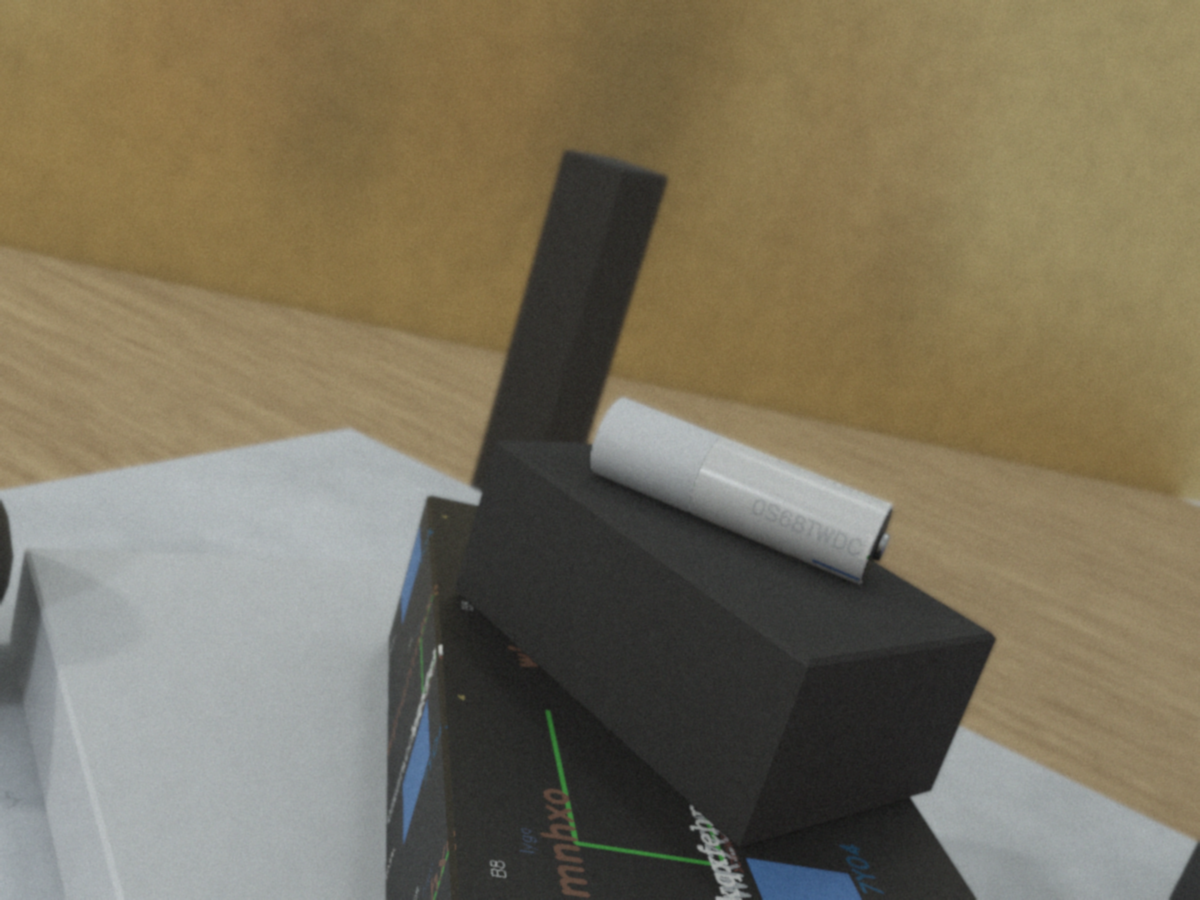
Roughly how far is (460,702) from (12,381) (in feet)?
7.204

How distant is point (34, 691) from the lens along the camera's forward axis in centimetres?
25.1

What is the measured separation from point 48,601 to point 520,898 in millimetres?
150

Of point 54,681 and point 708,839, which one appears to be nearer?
point 708,839

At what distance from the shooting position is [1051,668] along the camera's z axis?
230.2cm

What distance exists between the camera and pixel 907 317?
12.112 feet

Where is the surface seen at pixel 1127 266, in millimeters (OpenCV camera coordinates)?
(1658, -577, 3850)

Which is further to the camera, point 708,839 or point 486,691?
point 486,691

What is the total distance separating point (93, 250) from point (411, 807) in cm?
307.9

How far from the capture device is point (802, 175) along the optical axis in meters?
3.429

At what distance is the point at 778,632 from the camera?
173mm

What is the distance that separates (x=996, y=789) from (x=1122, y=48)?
3.727 m

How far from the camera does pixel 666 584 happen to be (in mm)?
187

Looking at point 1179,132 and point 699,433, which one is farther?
point 1179,132

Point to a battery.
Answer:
(742, 489)

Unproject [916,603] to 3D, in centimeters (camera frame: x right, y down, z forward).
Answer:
(5.2, 2.5, 20.1)

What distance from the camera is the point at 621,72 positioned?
318.1 cm

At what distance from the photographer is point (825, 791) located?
0.603 feet
